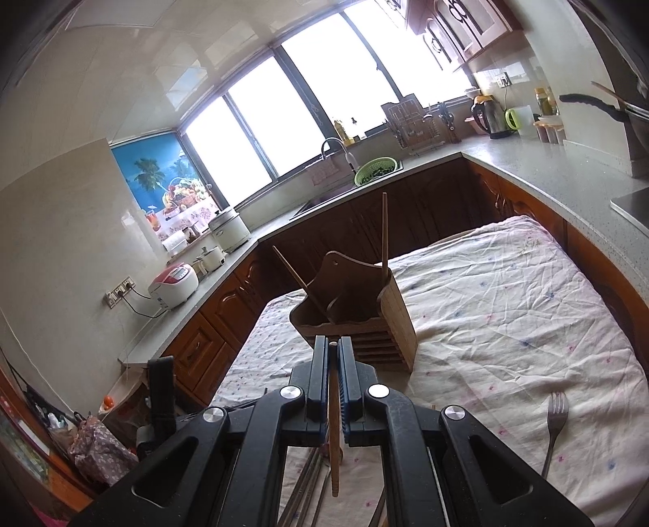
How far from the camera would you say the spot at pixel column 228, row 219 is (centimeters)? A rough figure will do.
176 centimeters.
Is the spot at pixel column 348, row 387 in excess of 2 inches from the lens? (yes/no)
Yes.
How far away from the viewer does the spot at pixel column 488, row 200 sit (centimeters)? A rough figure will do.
95 centimeters.
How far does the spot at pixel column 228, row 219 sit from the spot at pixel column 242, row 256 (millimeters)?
427 millimeters.
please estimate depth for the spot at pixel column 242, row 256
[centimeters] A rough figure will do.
154 centimeters.
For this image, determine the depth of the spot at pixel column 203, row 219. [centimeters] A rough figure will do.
215 centimeters.
